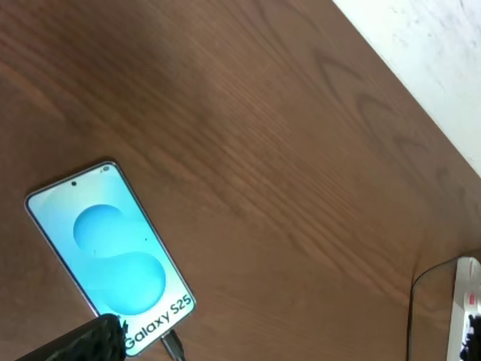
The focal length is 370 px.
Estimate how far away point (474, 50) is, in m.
0.540
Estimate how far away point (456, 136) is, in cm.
72.3
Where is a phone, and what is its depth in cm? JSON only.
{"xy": [87, 211], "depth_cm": 27.6}
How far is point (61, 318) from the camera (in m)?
0.266
